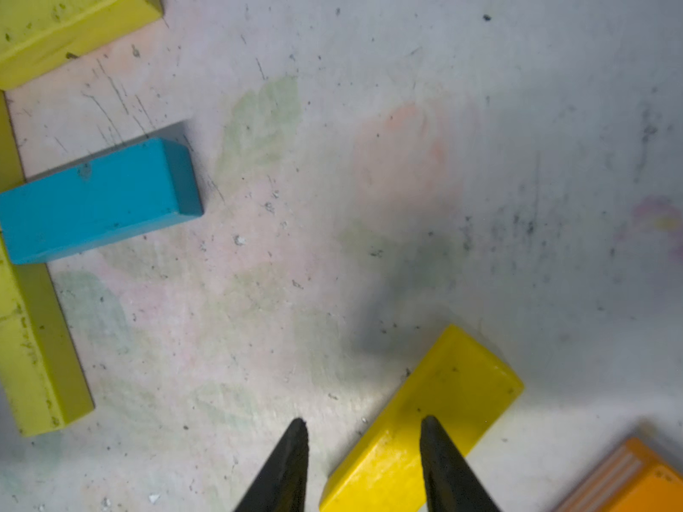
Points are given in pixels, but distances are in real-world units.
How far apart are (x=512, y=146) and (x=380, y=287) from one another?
7.1 cm

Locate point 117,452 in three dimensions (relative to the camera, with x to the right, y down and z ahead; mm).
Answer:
(-119, 98, 157)

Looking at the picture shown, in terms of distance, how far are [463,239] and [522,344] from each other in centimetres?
4.5

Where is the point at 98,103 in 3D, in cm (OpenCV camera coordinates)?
(-11.2, -6.6, 14.2)

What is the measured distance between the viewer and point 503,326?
110mm

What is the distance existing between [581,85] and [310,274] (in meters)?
0.120

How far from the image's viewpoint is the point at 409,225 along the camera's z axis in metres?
0.115

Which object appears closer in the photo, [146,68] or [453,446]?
[453,446]

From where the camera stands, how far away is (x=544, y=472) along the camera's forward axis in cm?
11.0

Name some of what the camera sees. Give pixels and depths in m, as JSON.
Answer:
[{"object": "loose yellow plank", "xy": [454, 399], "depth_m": 0.104}]

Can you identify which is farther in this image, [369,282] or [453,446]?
[369,282]

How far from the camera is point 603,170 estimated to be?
0.325 ft

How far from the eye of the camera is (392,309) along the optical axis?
11.9cm

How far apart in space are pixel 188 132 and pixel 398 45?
0.096 m

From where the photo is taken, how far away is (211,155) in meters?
0.132

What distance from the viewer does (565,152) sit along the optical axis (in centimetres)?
10.1

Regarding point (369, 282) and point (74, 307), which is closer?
point (369, 282)

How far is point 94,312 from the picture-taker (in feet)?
0.500
